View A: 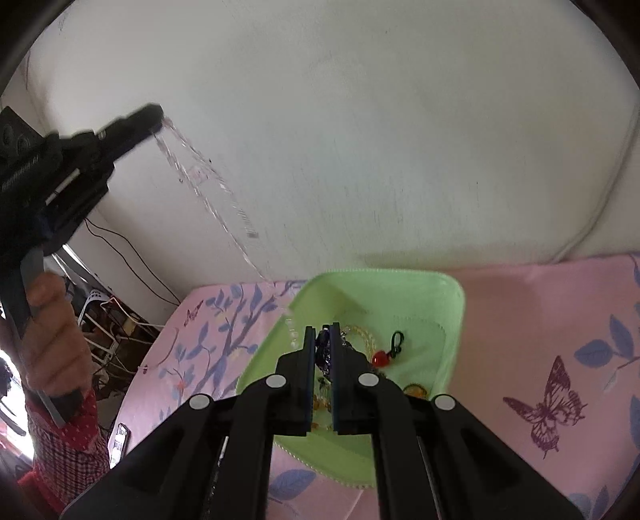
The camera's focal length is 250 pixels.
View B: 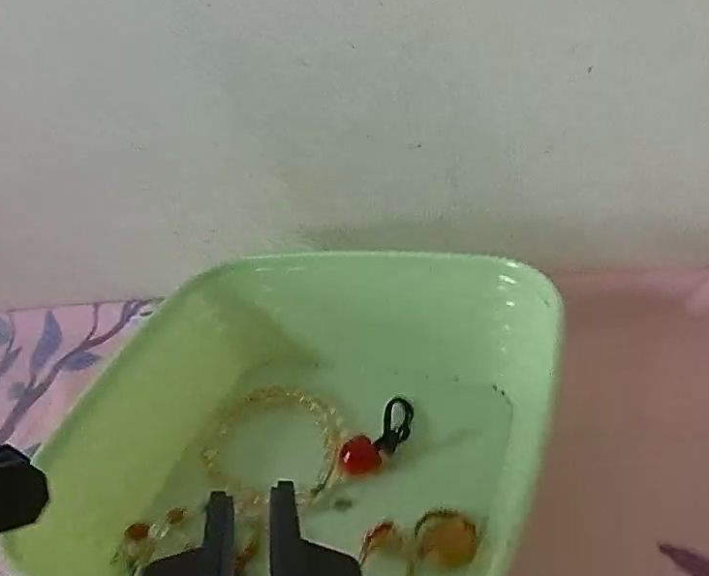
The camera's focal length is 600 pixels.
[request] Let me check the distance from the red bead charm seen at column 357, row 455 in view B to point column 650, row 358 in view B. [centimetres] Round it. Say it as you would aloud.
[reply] Thirteen centimetres.
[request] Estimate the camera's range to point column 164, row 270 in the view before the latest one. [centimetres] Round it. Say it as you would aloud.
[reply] Fifty-eight centimetres.
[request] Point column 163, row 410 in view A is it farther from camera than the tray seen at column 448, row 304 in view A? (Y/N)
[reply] Y.
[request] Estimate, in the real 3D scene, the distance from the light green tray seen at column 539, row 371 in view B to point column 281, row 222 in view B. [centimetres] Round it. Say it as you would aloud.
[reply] Fifteen centimetres.
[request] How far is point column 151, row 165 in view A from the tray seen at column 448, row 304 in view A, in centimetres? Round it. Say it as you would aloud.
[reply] Forty centimetres.
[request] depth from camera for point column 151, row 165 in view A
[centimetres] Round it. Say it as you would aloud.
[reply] Twenty-six centimetres.
